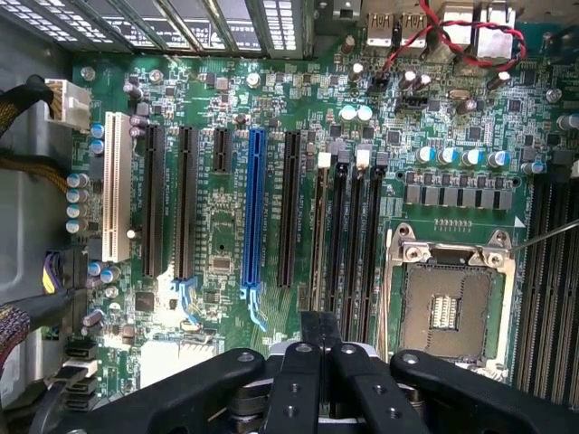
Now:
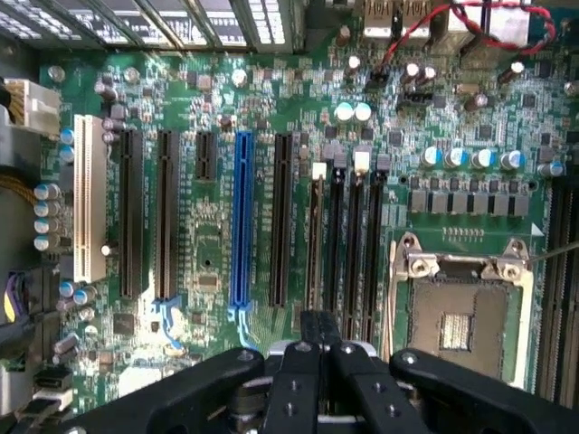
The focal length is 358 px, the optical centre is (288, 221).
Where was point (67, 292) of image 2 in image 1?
[94, 271]
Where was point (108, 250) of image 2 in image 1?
[133, 233]
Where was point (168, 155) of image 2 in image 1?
[189, 150]
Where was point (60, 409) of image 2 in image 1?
[87, 376]
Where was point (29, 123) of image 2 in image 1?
[65, 118]
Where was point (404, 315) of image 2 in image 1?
[399, 297]
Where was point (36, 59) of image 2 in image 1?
[70, 60]
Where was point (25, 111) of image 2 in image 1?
[63, 108]
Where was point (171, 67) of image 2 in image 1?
[192, 69]
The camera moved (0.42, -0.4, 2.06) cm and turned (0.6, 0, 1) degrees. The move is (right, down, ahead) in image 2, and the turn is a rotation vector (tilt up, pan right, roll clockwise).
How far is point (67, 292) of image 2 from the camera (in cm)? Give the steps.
Match in image 1: (94, 271)
Lens distortion: small
Corrected for the turn = (94, 271) rotated by (-0.6, 0, -1) degrees = (95, 278)
Parallax in x = 95 - 67 = 28 px
Pixels from centre = 95 - 288 = -193 px
Depth = (focal length * move right - pixels from centre * move ahead) / parallax = (358 * 0.42 - (-193) * 2.06) / 28 = (150.36 - (-397.58)) / 28 = 547.94 / 28 = 19.6 cm
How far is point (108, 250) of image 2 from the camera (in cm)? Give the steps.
Match in image 1: (133, 233)
Lens distortion: small
Corrected for the turn = (133, 233) rotated by (-0.6, 0, -1) degrees = (133, 239)
Parallax in x = 133 - 108 = 25 px
Pixels from centre = 133 - 288 = -155 px
Depth = (focal length * move right - pixels from centre * move ahead) / parallax = (358 * 0.42 - (-155) * 2.06) / 25 = (150.36 - (-319.3)) / 25 = 469.66 / 25 = 18.8 cm
